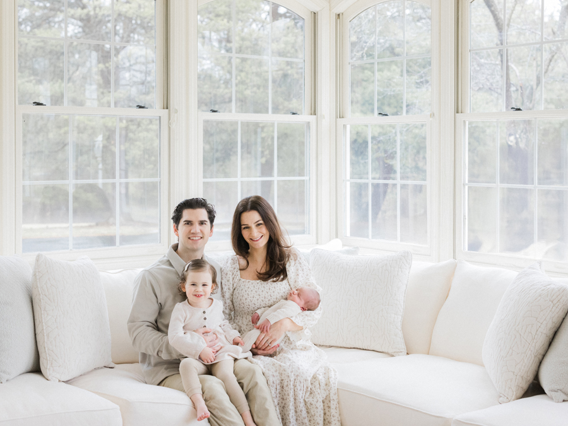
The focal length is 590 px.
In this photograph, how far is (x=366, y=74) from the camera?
14.1 feet

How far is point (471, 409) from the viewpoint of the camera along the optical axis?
2.23 m

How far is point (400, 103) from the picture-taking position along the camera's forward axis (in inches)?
161

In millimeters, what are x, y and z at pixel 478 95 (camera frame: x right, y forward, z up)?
(1218, 3684, 734)

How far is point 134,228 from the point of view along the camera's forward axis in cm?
381

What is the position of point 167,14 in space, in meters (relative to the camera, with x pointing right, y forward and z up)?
(-0.76, 3.85, 1.30)

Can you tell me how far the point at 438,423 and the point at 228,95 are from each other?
2667mm

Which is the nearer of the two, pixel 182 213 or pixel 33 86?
pixel 182 213

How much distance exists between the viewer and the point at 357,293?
10.2 ft

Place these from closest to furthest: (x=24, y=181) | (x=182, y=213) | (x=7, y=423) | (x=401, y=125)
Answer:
(x=7, y=423) → (x=182, y=213) → (x=24, y=181) → (x=401, y=125)

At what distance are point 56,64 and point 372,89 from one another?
2.13 meters

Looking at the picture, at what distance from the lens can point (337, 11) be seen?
4387 millimetres

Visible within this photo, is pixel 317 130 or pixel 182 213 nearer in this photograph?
pixel 182 213

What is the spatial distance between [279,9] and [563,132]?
2.14 meters

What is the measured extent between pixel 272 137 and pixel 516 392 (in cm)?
255

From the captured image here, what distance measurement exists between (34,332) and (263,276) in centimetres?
103

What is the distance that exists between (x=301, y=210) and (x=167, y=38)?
1.55 m

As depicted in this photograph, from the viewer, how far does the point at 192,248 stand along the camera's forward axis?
2.67 meters

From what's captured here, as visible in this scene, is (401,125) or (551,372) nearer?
(551,372)

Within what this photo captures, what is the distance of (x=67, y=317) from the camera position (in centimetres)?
252

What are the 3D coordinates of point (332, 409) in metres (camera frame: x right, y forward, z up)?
(0.21, 2.51, -0.84)

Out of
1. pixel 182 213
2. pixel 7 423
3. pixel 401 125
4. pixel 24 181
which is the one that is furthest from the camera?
pixel 401 125

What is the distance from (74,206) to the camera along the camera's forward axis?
361cm
